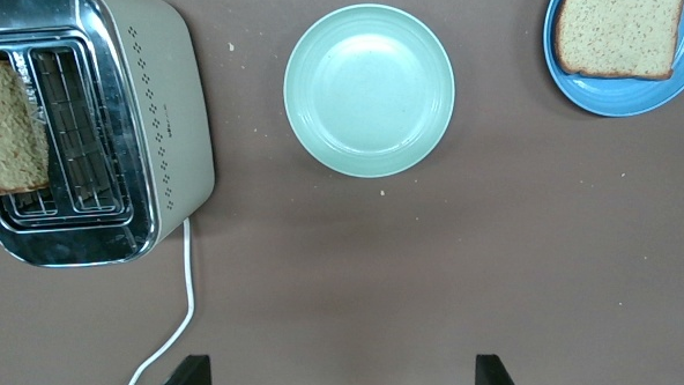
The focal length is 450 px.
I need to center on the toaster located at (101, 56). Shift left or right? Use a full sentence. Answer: With respect to the fingers, the toaster is located on the left.
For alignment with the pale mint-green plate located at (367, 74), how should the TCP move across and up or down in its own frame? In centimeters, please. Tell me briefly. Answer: Go 0.2 cm right and 17.2 cm up.
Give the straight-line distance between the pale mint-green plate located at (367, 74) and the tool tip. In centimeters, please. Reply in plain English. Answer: Distance from the fingertips to the pale mint-green plate: 42.3 cm.
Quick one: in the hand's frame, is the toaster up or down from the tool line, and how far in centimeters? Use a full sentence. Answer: The gripper's vertical error to the toaster, expressed in its own frame, is 15.6 cm up.
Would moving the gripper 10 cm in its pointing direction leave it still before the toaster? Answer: Yes.
